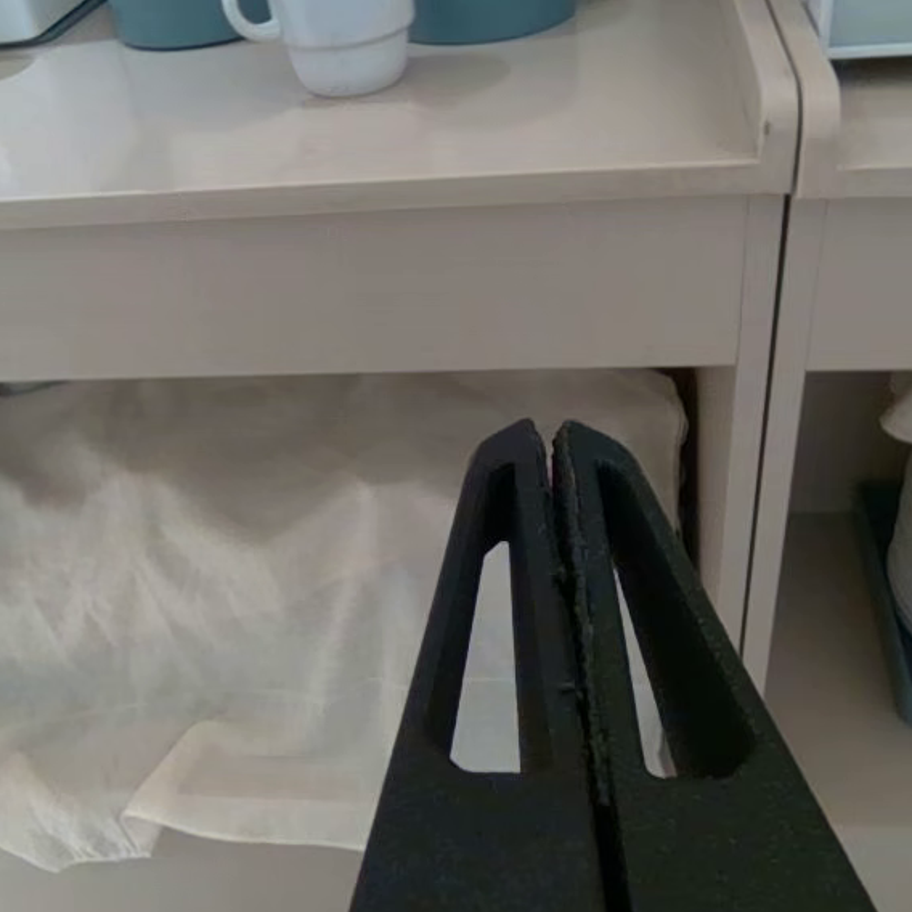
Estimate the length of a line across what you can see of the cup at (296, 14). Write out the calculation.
Real span ≈ 9.4 cm
Edges: (225, 14), (413, 14)
Span in the image = 413 - 225 = 188 px
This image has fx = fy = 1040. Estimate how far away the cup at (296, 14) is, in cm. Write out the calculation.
Depth = focal length × real span / span in the image = 1040 × 9.4 / 188 = 52.0 cm
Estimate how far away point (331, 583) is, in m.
0.752
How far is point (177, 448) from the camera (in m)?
0.788
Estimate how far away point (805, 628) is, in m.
0.875
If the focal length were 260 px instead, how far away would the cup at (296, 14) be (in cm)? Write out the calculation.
Depth = focal length × real span / span in the image = 260 × 9.4 / 188 = 13.0 cm
